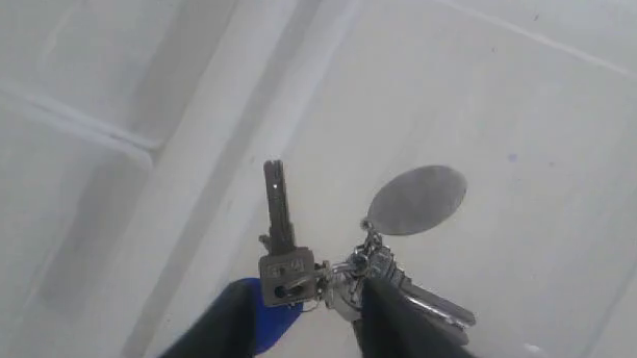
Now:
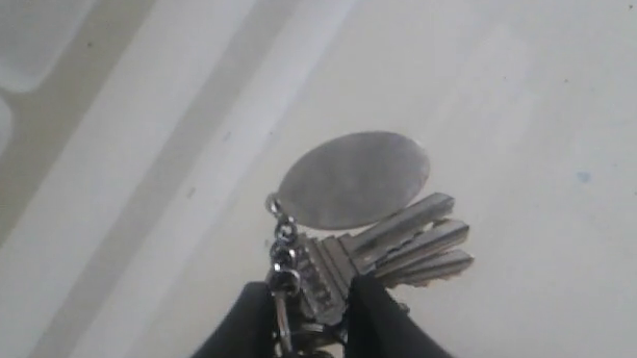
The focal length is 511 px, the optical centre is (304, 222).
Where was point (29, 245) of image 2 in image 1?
[113, 266]
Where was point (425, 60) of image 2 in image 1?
[389, 90]
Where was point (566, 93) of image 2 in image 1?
[493, 100]
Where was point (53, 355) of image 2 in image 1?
[143, 345]
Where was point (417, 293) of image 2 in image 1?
[405, 260]
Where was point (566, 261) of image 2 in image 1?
[508, 221]
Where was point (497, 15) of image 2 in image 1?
[436, 50]
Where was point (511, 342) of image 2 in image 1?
[476, 285]
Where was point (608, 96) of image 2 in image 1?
[522, 98]
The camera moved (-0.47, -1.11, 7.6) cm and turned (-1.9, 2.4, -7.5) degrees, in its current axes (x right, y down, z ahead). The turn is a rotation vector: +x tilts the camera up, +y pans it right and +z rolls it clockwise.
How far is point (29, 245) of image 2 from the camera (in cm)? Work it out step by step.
Match in image 1: (113, 266)
Lens distortion: small
With the camera's turn undone = (113, 266) rotated by (1.9, -2.4, 7.5) degrees = (85, 223)
Disparity in x = 85 - 29 = 56 px
Pixels from centre = 85 - 304 = -219 px
Depth = (focal length * move right - pixels from centre * move ahead) / disparity = (511 * (-0.47) - (-219) * 7.6) / 56 = (-240.17 - (-1664.4)) / 56 = 1424.23 / 56 = 25.4 cm
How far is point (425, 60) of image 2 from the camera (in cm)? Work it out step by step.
Match in image 1: (389, 90)
Lens distortion: small
With the camera's turn undone = (389, 90) rotated by (1.9, -2.4, 7.5) degrees = (385, 84)
Disparity in x = 385 - 425 = -40 px
Pixels from centre = 385 - 304 = 81 px
Depth = (focal length * move right - pixels from centre * move ahead) / disparity = (511 * (-0.47) - 81 * 7.6) / (-40) = (-240.17 - 615.6) / (-40) = -855.77 / (-40) = 21.4 cm
